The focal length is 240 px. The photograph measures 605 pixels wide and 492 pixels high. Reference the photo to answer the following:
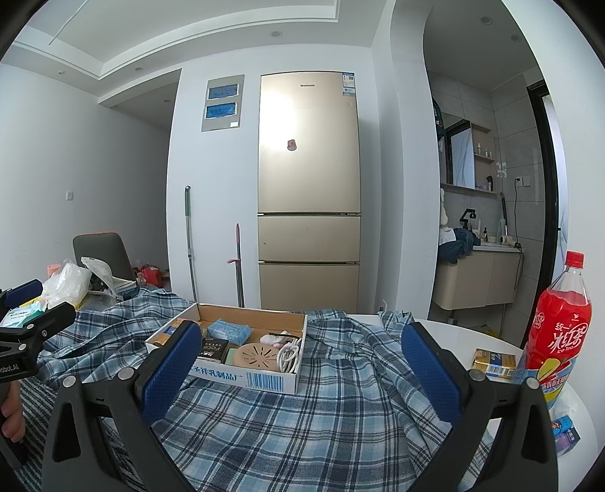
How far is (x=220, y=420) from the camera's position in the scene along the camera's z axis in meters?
0.210

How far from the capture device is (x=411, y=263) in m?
1.253

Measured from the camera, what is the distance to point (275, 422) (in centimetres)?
21.9

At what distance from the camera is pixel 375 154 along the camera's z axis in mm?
1609

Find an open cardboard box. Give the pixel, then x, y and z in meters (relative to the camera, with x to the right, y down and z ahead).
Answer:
(243,379), at (-0.078, 0.175, 0.273)

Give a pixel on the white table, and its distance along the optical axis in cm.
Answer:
(475,336), 37.9 cm

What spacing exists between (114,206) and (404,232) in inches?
124.87

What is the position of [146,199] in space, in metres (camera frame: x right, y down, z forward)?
(-2.287, -0.704, 2.919)

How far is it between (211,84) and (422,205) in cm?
187.1

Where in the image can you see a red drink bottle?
[558,336]

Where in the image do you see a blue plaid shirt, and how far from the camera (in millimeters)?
(301, 422), 221 millimeters

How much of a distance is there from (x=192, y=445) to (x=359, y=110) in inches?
76.77

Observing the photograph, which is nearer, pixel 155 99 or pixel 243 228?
pixel 243 228

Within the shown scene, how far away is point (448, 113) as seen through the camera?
1.480 metres

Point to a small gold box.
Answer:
[494, 363]

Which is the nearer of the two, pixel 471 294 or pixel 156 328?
pixel 156 328

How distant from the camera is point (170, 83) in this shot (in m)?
1.826

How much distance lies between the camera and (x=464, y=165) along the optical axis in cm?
157.0

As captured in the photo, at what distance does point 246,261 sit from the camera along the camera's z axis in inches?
68.88

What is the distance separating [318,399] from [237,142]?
176.6cm

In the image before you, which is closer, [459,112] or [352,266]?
[352,266]

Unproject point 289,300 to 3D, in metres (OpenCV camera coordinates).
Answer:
(-0.066, 0.287, 1.239)
